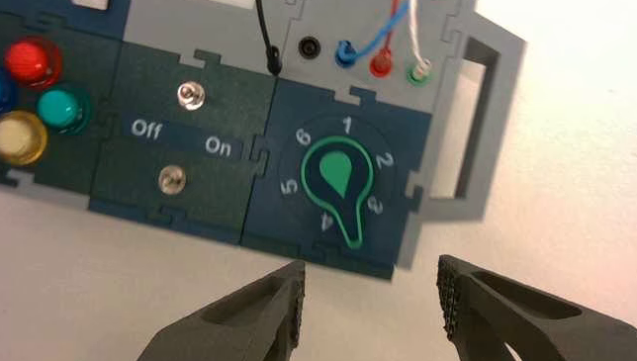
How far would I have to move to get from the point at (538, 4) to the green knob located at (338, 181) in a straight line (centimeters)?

About 24.5 cm

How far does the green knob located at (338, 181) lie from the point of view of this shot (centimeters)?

About 24.4 cm

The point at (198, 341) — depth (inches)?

About 3.1 in

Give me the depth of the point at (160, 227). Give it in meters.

About 0.273 m

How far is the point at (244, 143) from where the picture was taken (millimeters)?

About 269 mm

